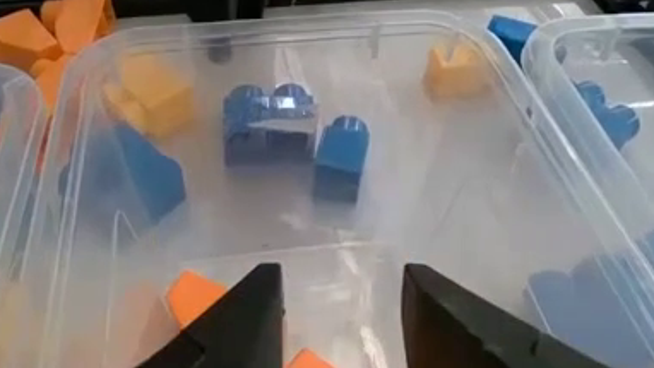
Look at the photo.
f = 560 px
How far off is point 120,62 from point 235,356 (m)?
Straight line: 0.217 metres.
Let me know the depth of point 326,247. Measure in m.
I'd say 0.362 metres.
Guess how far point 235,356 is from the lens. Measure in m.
The camera is 0.068 metres from point 235,356.
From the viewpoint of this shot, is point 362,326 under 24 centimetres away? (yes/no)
no
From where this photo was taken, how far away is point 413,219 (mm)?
377 millimetres from the camera.
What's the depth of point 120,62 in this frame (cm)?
Looks like 25.2 centimetres.
